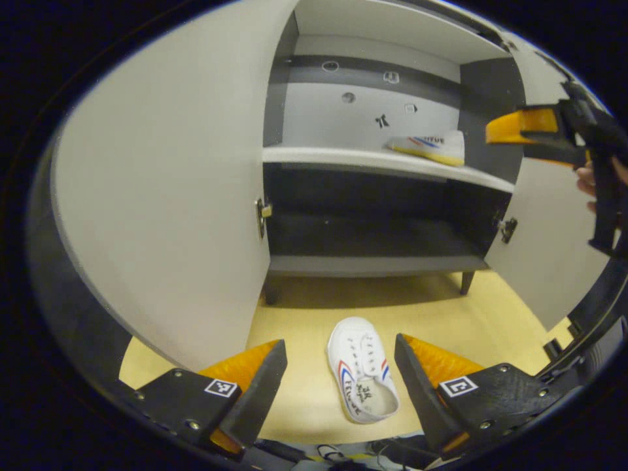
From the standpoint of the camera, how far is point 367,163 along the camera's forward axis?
25.6 cm

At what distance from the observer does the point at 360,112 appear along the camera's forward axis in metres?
0.415

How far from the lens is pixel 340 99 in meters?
0.396

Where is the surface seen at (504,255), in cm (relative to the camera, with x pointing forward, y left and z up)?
(28.9, -38.3, -4.5)

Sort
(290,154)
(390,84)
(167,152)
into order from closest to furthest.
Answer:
(167,152), (290,154), (390,84)

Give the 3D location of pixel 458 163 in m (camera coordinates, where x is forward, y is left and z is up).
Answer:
(0.267, -0.236, 0.139)

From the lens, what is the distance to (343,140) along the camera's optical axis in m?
0.459

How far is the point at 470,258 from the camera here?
1.177 feet

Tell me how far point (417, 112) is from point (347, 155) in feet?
1.150

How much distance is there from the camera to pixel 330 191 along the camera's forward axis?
0.528 meters

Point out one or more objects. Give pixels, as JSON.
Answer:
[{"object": "shoe cabinet", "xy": [373, 265]}]

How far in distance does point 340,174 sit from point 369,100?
0.235 metres

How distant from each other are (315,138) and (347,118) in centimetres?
9.8

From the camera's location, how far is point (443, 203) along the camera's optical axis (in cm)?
51.9

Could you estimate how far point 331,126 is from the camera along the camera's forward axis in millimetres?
440

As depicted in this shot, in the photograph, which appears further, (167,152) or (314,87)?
(314,87)

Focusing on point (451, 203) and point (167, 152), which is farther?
point (451, 203)

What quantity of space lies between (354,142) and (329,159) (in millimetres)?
261
